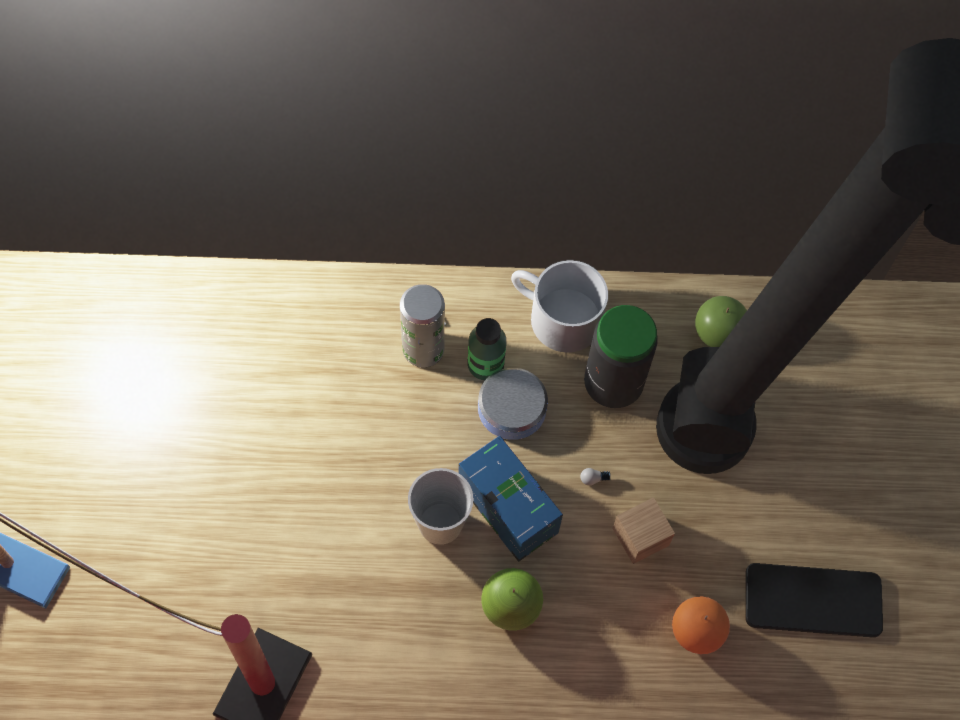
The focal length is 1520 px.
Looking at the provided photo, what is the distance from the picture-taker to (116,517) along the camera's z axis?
1.81m

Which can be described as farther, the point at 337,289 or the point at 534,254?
the point at 534,254

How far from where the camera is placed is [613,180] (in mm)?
2288

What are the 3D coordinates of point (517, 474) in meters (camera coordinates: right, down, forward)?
(0.044, 0.134, 1.768)

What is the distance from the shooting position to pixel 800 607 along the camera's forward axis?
5.838 ft

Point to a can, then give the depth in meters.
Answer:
(422, 325), 1.784 meters

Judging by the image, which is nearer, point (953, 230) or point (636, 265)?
point (953, 230)

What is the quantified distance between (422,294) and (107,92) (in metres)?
0.62

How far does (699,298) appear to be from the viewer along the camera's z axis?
1.95 meters

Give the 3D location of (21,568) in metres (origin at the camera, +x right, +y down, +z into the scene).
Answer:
(-0.534, 0.243, 1.767)

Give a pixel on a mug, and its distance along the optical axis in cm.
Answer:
[565,304], 193.7 cm

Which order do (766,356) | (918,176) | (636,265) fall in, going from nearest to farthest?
(918,176) → (766,356) → (636,265)

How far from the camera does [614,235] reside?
8.019 ft

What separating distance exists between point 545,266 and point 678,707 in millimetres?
991

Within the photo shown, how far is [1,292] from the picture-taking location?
192.8cm

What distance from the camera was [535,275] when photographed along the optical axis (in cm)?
188.2

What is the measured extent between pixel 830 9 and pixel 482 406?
661 millimetres

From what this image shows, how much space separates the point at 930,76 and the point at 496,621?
2.689 ft

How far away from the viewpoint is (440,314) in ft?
5.86
